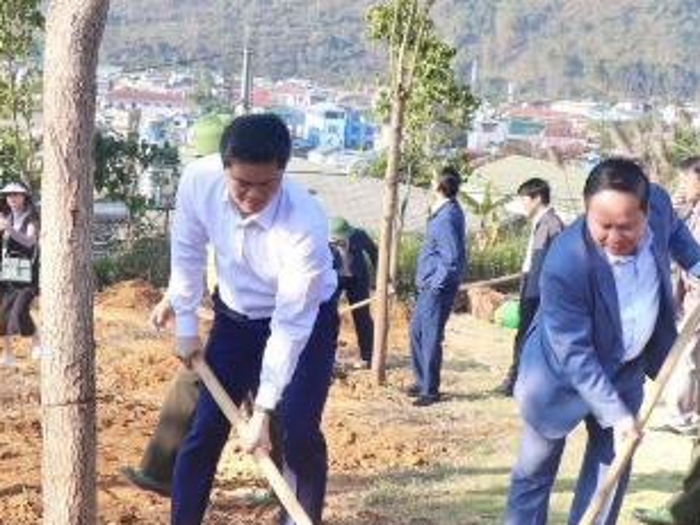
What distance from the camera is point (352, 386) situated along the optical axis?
10.2 m

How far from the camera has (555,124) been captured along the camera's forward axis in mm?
60125

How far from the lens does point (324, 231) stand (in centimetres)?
485

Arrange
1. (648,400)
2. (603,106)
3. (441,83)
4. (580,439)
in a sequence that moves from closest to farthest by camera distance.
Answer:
(648,400) < (580,439) < (441,83) < (603,106)

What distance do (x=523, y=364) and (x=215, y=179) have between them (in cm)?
126

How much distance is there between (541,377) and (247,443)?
3.32 ft

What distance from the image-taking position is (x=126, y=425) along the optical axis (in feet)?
26.6

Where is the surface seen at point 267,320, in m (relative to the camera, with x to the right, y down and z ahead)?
(-0.30, 0.21, 5.06)

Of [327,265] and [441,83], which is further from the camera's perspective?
[441,83]

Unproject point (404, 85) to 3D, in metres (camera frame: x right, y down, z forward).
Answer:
(0.37, -1.23, 9.87)

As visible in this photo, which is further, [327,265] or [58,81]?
[327,265]

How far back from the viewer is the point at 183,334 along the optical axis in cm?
492

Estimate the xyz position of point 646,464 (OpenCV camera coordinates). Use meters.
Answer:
(1.61, 1.11, 7.88)

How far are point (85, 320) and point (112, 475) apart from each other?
3787mm

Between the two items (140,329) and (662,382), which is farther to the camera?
(140,329)

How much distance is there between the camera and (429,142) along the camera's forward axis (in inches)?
501

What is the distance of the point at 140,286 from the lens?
14137 mm

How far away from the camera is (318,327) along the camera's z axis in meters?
5.04

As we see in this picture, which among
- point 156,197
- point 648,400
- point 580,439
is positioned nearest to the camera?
point 648,400

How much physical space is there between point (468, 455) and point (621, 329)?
134 inches

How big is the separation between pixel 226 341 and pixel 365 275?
5611 mm

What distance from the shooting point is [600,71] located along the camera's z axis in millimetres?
78983

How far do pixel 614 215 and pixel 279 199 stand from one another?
1.11 metres
